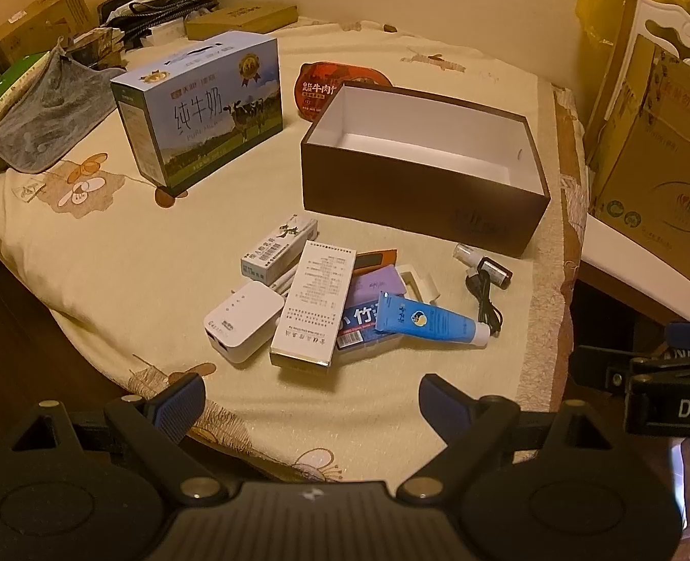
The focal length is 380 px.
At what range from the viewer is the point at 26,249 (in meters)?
0.499

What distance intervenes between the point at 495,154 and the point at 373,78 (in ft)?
0.892

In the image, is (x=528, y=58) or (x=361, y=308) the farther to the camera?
(x=528, y=58)

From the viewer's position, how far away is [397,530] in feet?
0.164

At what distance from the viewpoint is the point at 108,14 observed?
3.738 ft

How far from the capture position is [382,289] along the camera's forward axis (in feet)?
1.470

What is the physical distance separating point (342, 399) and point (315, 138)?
0.368 m

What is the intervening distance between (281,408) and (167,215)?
1.202 ft

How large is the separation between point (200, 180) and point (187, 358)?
0.337m

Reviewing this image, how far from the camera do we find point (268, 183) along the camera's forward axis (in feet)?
1.988

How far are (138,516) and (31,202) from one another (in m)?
0.836

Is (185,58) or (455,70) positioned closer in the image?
(185,58)

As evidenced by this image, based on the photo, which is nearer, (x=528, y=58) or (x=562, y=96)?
(x=562, y=96)

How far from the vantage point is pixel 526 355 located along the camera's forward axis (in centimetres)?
42.7

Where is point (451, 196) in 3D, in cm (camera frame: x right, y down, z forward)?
(14.1, -11.0, 48.0)

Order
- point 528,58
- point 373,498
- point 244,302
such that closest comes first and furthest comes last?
point 373,498, point 244,302, point 528,58

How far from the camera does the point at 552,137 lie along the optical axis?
77.2 centimetres

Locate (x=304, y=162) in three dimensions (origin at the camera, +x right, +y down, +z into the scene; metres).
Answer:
(-0.053, -0.160, 0.499)

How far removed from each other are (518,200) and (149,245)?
52.3 centimetres

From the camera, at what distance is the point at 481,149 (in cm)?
65.8

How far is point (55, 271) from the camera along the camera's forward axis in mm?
475

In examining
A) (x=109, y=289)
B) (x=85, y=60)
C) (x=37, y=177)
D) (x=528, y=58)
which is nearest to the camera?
(x=109, y=289)

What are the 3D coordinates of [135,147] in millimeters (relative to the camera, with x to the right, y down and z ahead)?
(-356, -232, 555)
